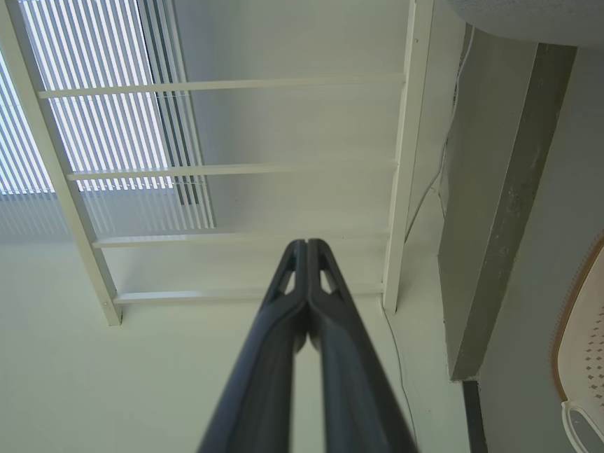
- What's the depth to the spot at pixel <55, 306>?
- Somewhere near 45.3 inches.
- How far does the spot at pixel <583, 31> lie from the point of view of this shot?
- The spot at pixel <583, 31> sits about 9.2 inches away.
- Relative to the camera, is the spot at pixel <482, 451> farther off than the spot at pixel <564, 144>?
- Yes.
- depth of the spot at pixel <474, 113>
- Somewhere near 32.5 inches.
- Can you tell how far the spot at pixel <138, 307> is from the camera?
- Its depth is about 44.9 inches.
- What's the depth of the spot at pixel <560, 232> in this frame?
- The depth is 25.8 inches.
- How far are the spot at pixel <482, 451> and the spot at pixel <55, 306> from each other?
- Just about 55.7 inches.
